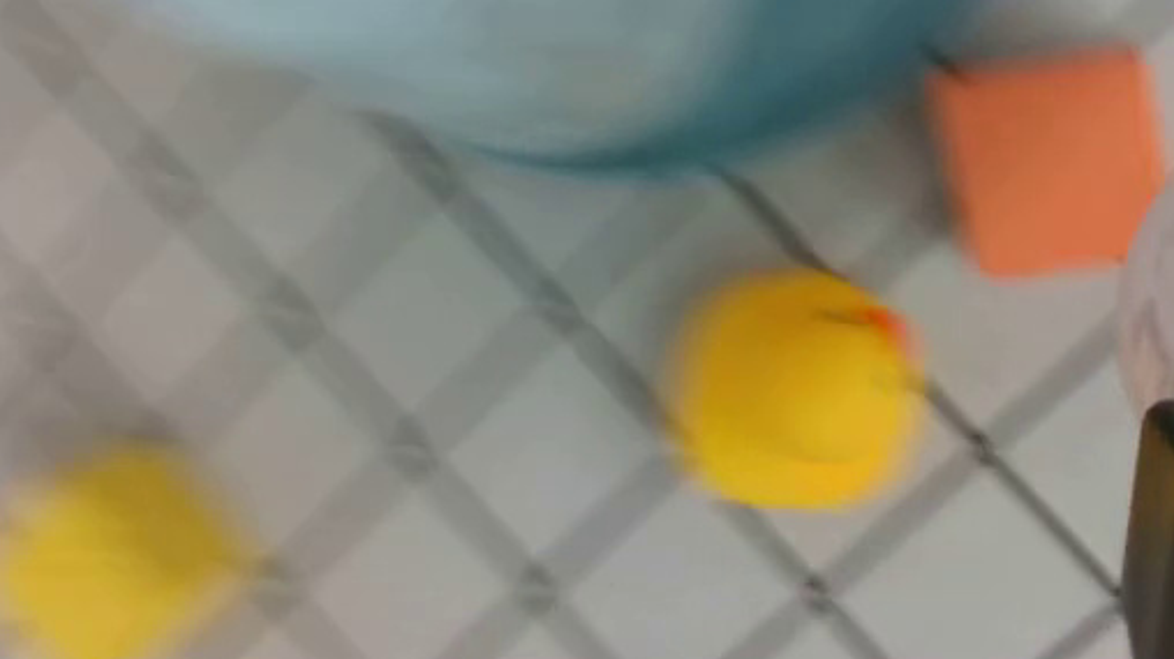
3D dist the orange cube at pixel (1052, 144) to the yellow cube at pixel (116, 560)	217 millimetres
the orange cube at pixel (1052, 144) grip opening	39 millimetres
